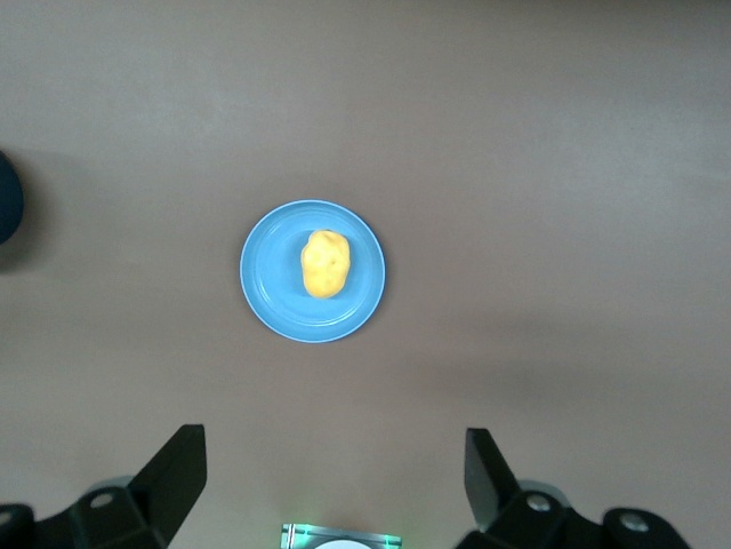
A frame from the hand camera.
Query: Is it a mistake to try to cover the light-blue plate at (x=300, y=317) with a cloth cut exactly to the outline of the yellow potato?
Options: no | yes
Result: yes
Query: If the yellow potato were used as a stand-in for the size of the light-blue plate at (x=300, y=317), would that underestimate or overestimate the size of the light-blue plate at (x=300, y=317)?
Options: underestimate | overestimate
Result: underestimate
